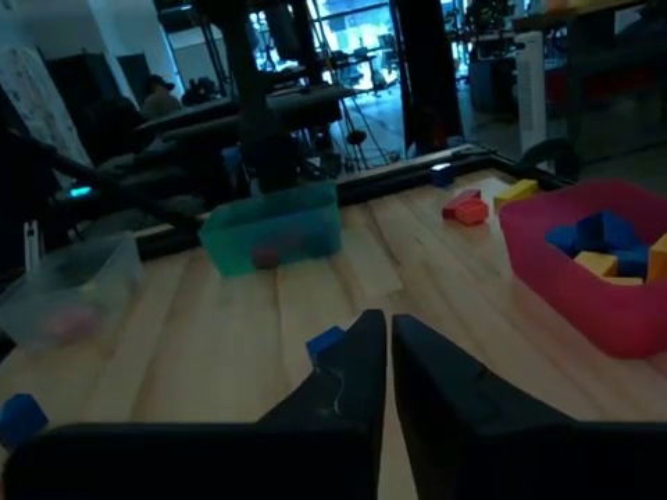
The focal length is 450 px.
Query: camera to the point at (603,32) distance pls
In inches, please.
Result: Looks like 109.9 in.
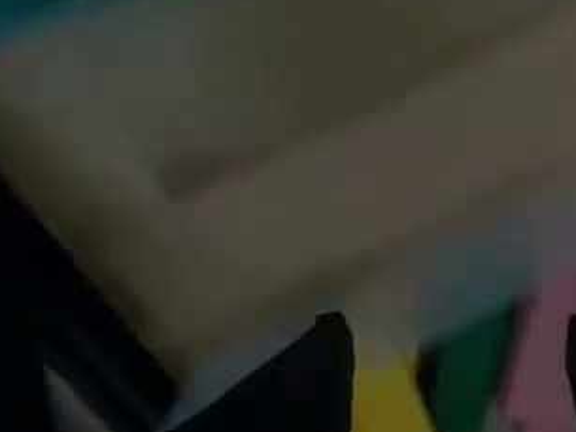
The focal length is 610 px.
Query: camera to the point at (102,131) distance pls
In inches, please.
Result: Looks like 8.4 in.
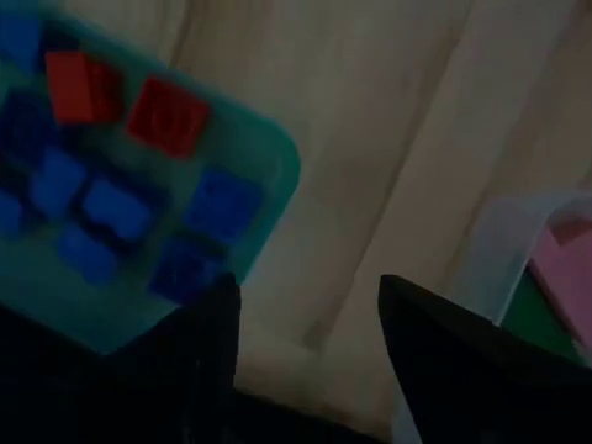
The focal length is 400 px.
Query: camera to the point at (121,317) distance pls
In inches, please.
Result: Looks like 9.3 in.
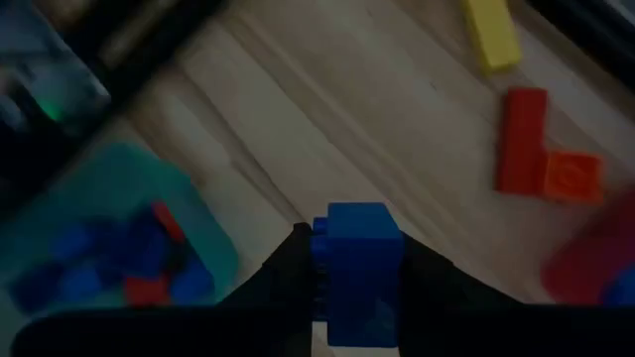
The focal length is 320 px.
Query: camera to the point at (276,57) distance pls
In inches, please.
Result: Looks like 10.4 in.
